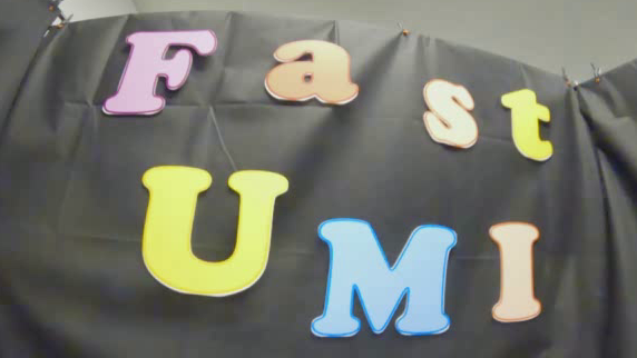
Estimate depth: the surface at x=319, y=19. Roughly is fine.
Approx. 1063 mm

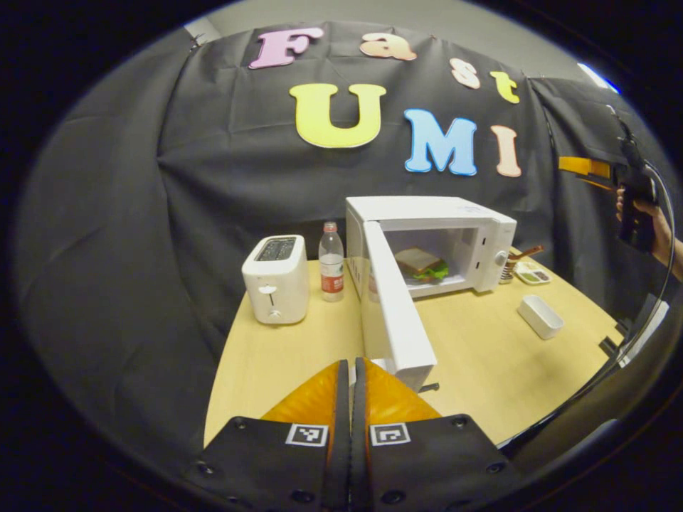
Estimate depth: the surface at x=223, y=328. Roughly is fine.
Approx. 919 mm

